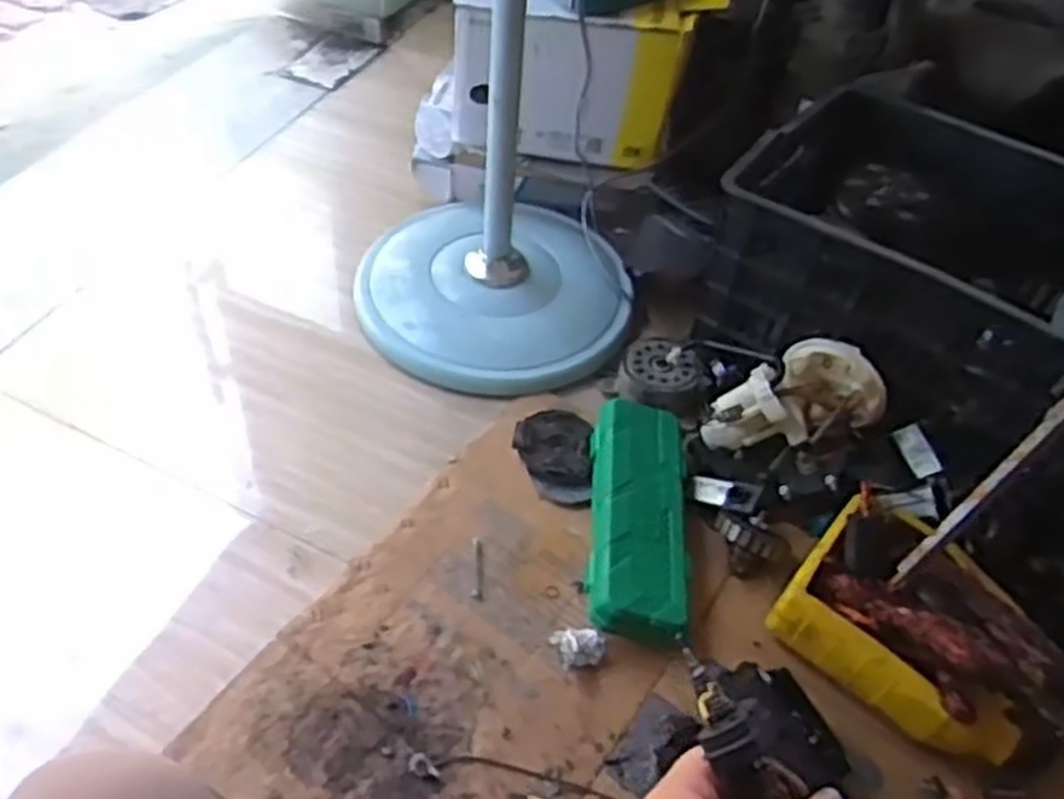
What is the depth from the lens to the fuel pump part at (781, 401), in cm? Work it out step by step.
Opposite edges: (698, 432), (882, 378)
True size parallel to the image plane ≈ 22.0 cm
Apparent size = √((882 − 698)² + (432 − 378)²) = 192 px
Focal length ≈ 890 px
Depth = focal length × true size ÷ apparent size = 890 × 22.0 ÷ 192 = 102.0 cm
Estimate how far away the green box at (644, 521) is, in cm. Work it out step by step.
Opposite edges: (638, 403), (638, 640)
True size parallel to the image plane ≈ 25.8 cm
Apparent size = 640 − 403 = 237 px
Depth = focal length × true size ÷ apparent size = 890 × 25.8 ÷ 237 = 96.9 cm
